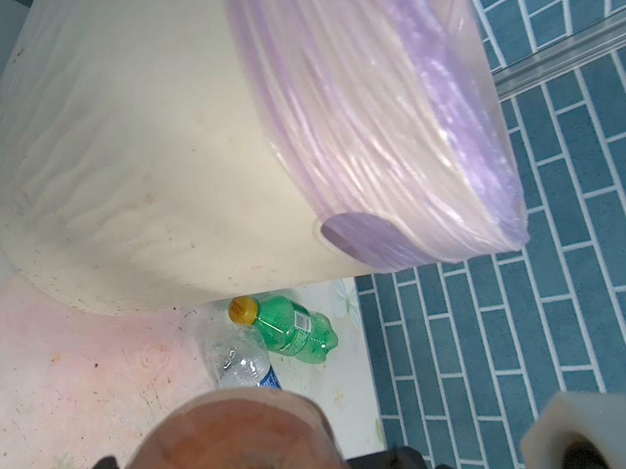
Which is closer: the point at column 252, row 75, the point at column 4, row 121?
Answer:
the point at column 252, row 75
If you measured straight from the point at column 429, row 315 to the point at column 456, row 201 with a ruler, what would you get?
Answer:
0.633m
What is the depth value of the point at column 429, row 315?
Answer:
0.727m
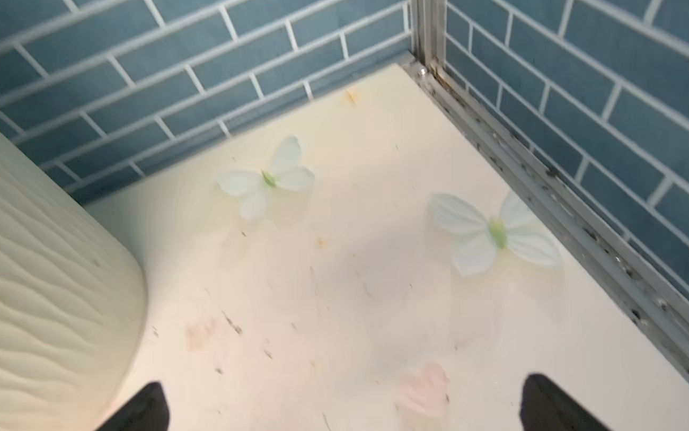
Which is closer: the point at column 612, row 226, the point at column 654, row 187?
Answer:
the point at column 654, row 187
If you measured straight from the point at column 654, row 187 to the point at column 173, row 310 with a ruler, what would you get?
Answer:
0.430m
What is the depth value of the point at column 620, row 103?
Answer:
0.287m
